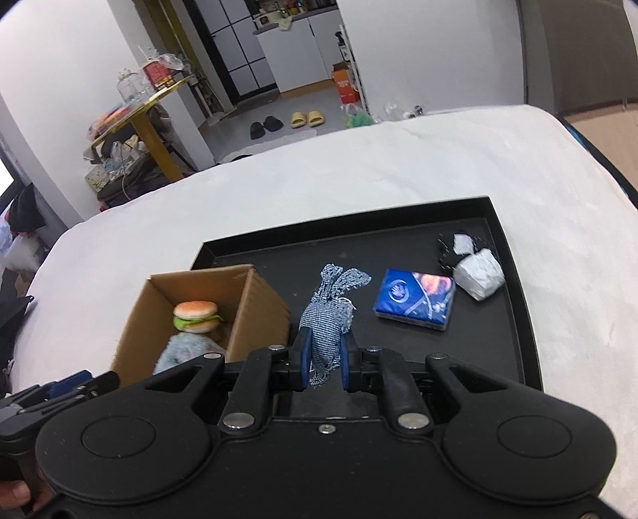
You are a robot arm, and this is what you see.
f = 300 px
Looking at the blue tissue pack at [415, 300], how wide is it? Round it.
roughly 7 centimetres
